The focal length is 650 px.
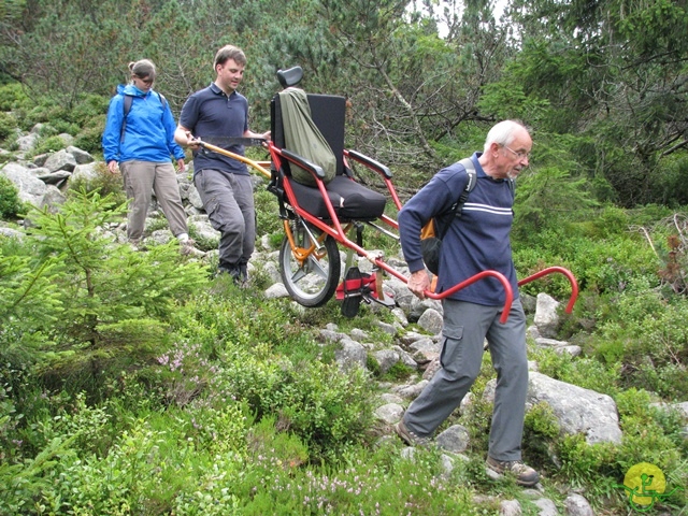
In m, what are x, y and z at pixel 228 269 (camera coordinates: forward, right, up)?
(6.91, -1.22, -0.12)

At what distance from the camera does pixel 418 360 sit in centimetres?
638

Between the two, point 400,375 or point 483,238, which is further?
point 400,375

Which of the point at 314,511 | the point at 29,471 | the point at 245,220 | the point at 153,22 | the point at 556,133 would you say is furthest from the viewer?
the point at 153,22

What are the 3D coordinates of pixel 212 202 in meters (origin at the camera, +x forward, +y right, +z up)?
(6.55, -1.32, 0.55)

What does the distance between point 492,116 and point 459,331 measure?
885 centimetres

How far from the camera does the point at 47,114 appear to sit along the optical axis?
19.5m

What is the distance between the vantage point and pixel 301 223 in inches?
250

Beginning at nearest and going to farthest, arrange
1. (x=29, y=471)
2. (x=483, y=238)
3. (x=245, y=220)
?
(x=29, y=471), (x=483, y=238), (x=245, y=220)

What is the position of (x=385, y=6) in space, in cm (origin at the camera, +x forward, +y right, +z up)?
(1086, 69, 416)

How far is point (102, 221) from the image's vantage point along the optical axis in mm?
3992

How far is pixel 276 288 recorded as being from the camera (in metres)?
7.22

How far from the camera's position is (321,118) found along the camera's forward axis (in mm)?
6406

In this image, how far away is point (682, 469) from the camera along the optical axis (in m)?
4.25

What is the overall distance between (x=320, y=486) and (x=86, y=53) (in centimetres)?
1966

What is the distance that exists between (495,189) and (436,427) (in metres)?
1.70

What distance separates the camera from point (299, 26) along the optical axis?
12.4 metres

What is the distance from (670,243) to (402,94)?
6467 millimetres

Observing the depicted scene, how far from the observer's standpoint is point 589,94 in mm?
10648

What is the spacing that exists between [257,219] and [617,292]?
5.60m

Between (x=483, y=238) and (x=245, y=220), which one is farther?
(x=245, y=220)

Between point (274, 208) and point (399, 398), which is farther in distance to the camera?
point (274, 208)

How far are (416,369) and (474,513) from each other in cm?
271
